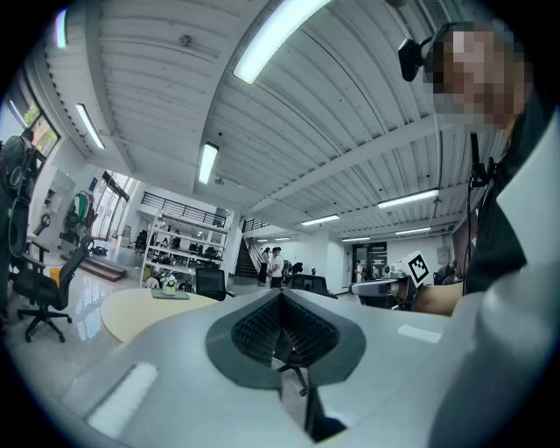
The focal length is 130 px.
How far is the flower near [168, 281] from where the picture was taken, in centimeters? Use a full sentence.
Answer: Measured from the camera, the flower near [168, 281] is 88.3 centimeters away.
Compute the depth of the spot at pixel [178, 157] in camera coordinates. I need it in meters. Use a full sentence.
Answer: From the lens, the spot at pixel [178, 157] is about 2.133 meters away.
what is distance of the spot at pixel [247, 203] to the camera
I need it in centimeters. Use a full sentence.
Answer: Looking through the camera, the spot at pixel [247, 203] is about 409.2 centimeters away.
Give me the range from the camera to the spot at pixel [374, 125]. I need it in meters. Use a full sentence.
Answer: The distance from the camera to the spot at pixel [374, 125] is 1.182 meters.
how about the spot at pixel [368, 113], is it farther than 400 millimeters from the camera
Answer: yes
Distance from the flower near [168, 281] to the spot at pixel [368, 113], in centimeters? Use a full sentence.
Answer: The estimated distance from the flower near [168, 281] to the spot at pixel [368, 113] is 263.8 centimeters.
